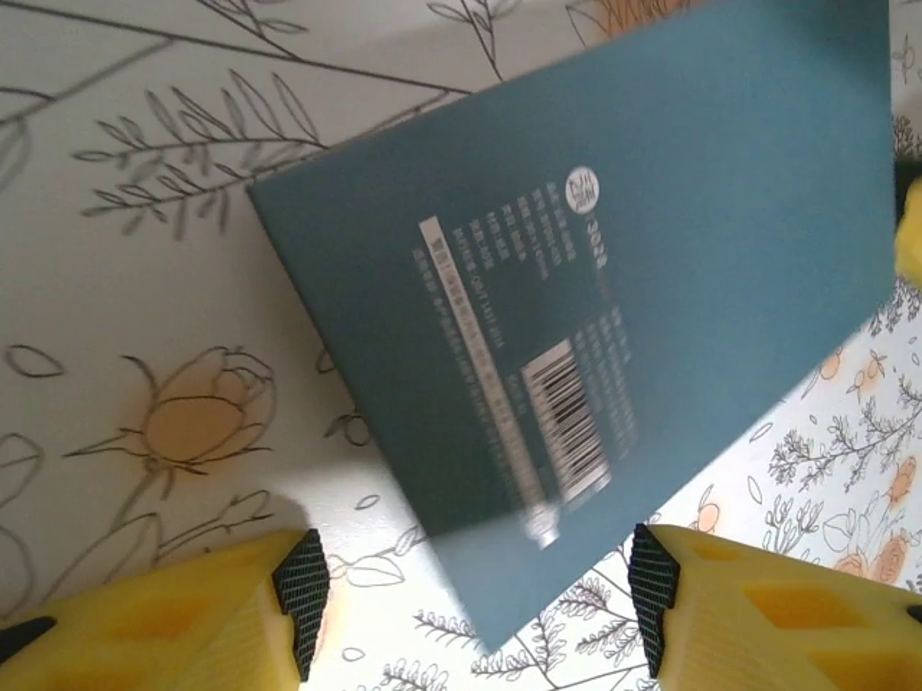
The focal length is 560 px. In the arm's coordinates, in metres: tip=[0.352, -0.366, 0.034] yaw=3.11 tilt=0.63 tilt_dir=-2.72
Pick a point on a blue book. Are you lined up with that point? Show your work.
Blue book: at (620, 288)
Where the gripper would land, going straight down: (460, 538)
Offset right in the image ≈ 0.033 m
Offset up in the image ≈ 0.042 m
Image right, in the arm's axes = (cos(yaw), sin(yaw)) = (cos(3.11), sin(3.11)) = (-1.000, 0.032)
Image up, in the arm's axes = (-sin(yaw), cos(yaw)) = (-0.032, -1.000)
Move = offset right · image right + offset up · image up = 0.033 · (-1.000, 0.032) + 0.042 · (-0.032, -1.000) = (-0.034, -0.041) m
New position = tip + move = (0.352, -0.366) + (-0.034, -0.041) = (0.318, -0.407) m
Length of the move = √((-0.034)² + (-0.041)²) = 0.053 m
Lined up (within 0.02 m)? 0.053 ≥ 0.02, so no
